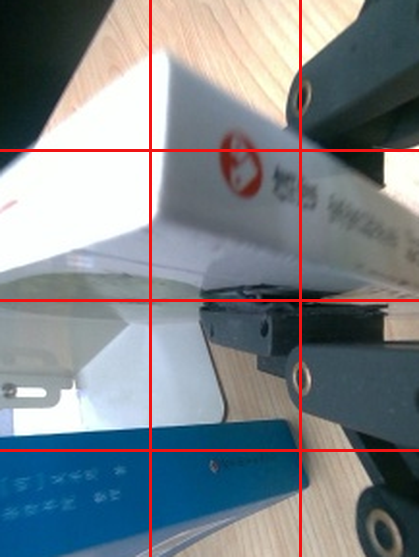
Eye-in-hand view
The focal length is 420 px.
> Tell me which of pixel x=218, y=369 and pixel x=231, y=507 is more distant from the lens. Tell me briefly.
Pixel x=218, y=369 is the farther one.
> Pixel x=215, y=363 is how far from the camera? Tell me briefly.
20.4 cm or so.
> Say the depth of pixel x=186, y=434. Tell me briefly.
About 13.0 cm.
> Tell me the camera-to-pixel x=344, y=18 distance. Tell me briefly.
About 19.2 cm.
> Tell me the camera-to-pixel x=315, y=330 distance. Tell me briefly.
Maybe 7.6 cm.
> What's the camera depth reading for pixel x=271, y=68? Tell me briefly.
Around 21.9 cm.
